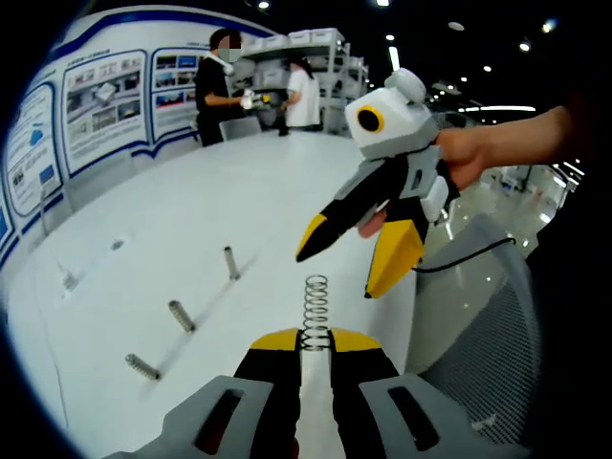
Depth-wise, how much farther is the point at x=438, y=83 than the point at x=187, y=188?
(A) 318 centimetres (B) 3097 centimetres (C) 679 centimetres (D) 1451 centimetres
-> A
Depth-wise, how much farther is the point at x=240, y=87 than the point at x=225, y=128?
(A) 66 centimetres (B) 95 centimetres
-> B
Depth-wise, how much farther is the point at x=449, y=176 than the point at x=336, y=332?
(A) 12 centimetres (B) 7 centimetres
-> B
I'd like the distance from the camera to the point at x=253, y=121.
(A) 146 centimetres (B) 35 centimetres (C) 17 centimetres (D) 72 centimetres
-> A
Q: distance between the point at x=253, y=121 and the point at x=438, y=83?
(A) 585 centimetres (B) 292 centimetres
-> A
